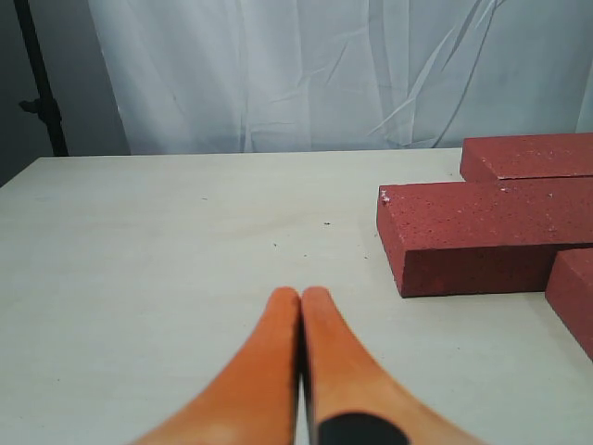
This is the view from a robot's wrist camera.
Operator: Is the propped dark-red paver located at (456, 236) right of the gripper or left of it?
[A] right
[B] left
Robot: A
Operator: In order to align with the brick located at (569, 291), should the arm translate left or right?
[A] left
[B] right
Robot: B
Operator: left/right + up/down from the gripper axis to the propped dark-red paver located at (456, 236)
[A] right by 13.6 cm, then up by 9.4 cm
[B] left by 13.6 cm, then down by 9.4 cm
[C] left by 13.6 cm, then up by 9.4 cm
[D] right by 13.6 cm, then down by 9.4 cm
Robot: D
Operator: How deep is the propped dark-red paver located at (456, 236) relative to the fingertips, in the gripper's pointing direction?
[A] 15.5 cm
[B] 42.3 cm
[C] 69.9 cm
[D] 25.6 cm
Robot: D
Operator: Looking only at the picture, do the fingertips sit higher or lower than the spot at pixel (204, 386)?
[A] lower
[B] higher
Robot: B
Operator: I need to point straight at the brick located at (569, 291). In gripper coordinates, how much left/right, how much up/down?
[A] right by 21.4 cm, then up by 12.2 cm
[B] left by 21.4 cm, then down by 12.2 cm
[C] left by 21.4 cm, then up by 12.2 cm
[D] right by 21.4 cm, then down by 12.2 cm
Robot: D
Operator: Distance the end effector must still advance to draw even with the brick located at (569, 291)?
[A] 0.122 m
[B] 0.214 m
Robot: B
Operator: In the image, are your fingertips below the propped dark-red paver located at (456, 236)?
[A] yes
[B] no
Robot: A
